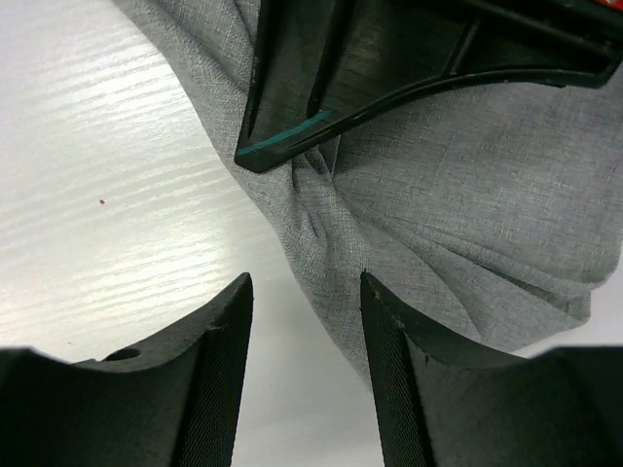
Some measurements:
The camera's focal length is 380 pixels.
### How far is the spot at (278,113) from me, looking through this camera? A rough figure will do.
14 centimeters

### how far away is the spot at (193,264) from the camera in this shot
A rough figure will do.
18 centimeters

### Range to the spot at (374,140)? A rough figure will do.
18 centimeters

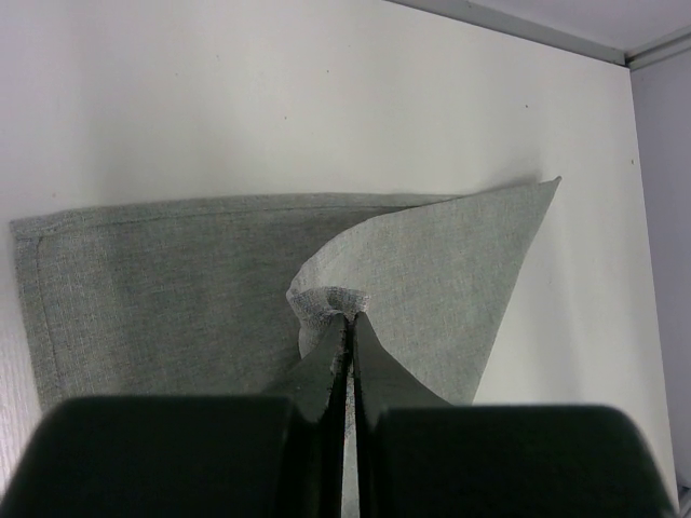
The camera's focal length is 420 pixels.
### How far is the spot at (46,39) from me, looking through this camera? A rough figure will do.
22 centimeters

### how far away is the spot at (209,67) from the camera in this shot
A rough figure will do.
27 centimeters

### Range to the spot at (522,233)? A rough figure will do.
45 centimeters

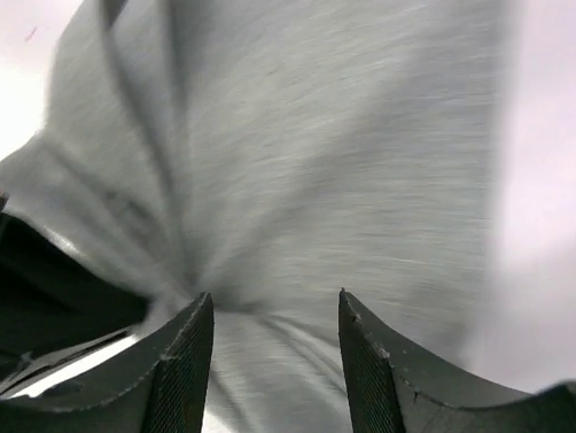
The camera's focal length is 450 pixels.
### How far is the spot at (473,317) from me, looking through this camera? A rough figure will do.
20 centimeters

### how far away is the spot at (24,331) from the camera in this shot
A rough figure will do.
17 centimeters

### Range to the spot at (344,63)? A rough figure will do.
20 centimeters

